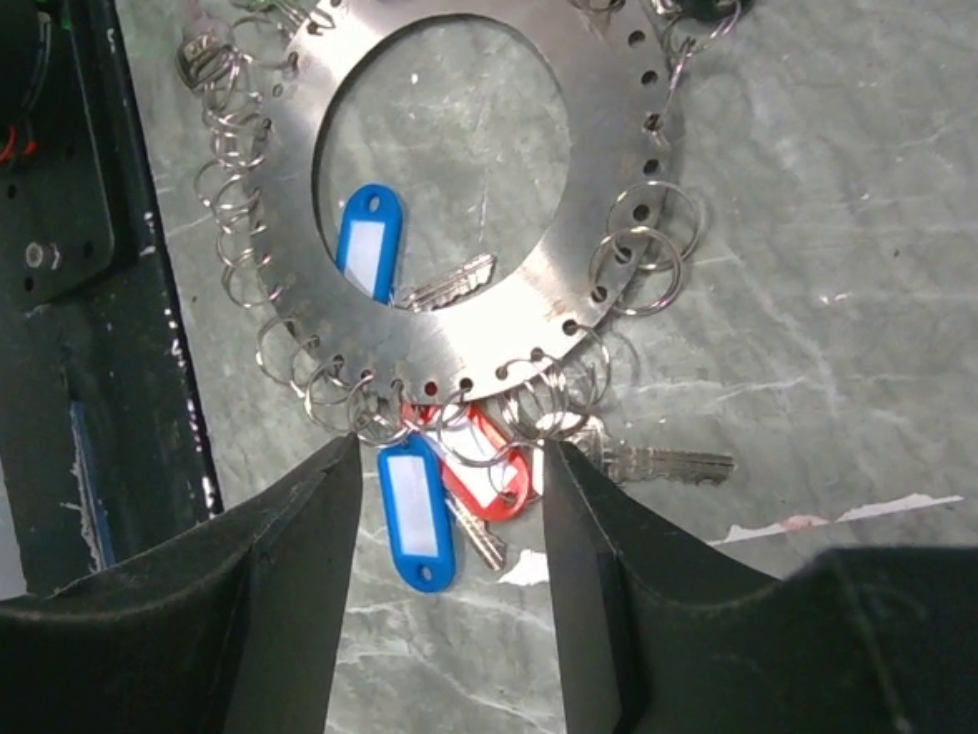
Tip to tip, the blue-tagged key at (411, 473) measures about 4.6 centimeters.
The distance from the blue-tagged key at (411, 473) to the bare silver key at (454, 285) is 5.7 centimeters.
